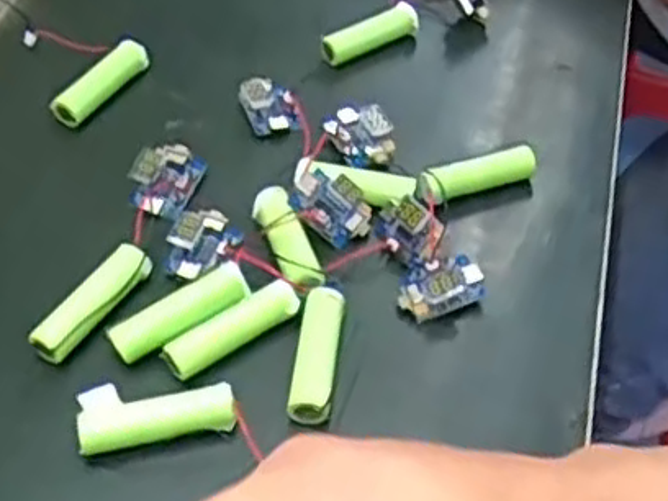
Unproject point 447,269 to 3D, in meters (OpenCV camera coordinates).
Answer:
(0.044, 0.007, 0.369)

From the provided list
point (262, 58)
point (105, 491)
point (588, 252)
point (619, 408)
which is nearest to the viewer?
point (105, 491)

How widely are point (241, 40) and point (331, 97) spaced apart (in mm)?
81

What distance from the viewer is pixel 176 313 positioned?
35.0cm

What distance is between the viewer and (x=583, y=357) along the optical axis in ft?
1.163

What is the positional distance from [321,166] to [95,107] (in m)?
0.110

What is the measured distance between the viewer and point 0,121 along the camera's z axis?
451mm

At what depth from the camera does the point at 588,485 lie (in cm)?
24.6

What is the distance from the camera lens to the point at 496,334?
363mm

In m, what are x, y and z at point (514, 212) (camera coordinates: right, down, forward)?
(0.076, -0.016, 0.403)

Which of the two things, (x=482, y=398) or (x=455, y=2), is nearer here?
(x=482, y=398)

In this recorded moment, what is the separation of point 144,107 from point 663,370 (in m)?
0.404

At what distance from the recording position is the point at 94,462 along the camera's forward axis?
0.331 metres

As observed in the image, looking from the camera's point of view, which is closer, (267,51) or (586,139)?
(586,139)

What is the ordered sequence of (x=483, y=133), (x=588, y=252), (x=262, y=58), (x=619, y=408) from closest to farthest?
1. (x=588, y=252)
2. (x=483, y=133)
3. (x=262, y=58)
4. (x=619, y=408)

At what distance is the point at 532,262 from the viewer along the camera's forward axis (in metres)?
0.385

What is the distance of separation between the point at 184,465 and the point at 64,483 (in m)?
0.038

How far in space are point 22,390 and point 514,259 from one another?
7.44 inches

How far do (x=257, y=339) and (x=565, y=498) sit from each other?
0.148 meters

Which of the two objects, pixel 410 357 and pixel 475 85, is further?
pixel 475 85

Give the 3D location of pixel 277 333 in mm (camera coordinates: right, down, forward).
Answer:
(-20, 30, 358)

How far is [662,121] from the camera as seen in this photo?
1.439m

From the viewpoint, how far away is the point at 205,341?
34.8 cm
